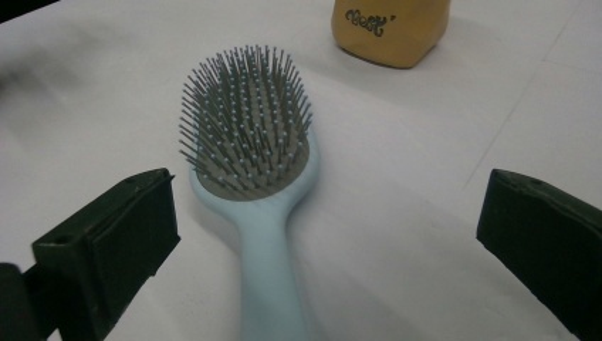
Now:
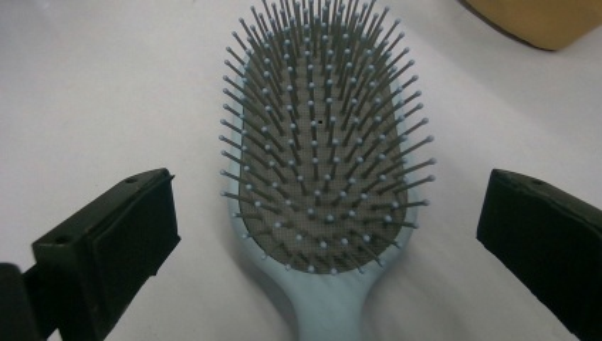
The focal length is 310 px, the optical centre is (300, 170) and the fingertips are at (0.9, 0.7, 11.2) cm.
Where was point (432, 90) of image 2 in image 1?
[332, 100]
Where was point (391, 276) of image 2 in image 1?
[307, 205]
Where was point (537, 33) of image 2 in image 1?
[393, 58]
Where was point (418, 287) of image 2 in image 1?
[333, 215]
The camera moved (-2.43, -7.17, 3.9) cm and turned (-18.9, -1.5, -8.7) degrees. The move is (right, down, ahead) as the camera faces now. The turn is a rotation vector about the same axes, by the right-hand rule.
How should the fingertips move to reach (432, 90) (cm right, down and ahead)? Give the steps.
In image 1: (332, 100)
Lens distortion: small
Corrected for the turn = (332, 100) rotated by (18.9, 1.5, 8.7) degrees = (366, -13)
Parallax in y = -13 - 90 = -103 px
Pixels from centre = -13 - 170 = -183 px
Depth = (focal length * move down - pixels from centre * move ahead) / parallax = (310 * (-7.17) - (-183) * 3.9) / (-103) = (-2222.7 - (-713.7)) / (-103) = -1509 / (-103) = 14.7 cm
Right of the camera = (x - centre x) * depth / focal length = (432 - 300) * 14.7 / 310 = 6.3 cm
Down from the camera = (y - centre y) * depth / focal length = (90 - 170) * 14.7 / 310 = -3.8 cm
From the fingertips = (right, down, depth) - fingertips = (6.3, -3.8, 14.7) - (0.9, 0.7, 11.2) = (5.4, -4.5, 3.5) cm
Between the fingers? no
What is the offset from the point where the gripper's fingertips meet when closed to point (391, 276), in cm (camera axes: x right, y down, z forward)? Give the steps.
In image 1: (307, 205)
Lens distortion: small
Corrected for the turn = (307, 205) rotated by (18.9, 1.5, 8.7) degrees = (318, 103)
Parallax in y = 103 - 276 = -173 px
Pixels from centre = 103 - 170 = -67 px
Depth = (focal length * move down - pixels from centre * move ahead) / parallax = (310 * (-7.17) - (-67) * 3.9) / (-173) = (-2222.7 - (-261.3)) / (-173) = -1961.4 / (-173) = 11.3 cm
Right of the camera = (x - centre x) * depth / focal length = (391 - 300) * 11.3 / 310 = 3.3 cm
Down from the camera = (y - centre y) * depth / focal length = (276 - 170) * 11.3 / 310 = 3.9 cm
From the fingertips = (right, down, depth) - fingertips = (3.3, 3.9, 11.3) - (0.9, 0.7, 11.2) = (2.4, 3.2, 0.1) cm
Between the fingers? no
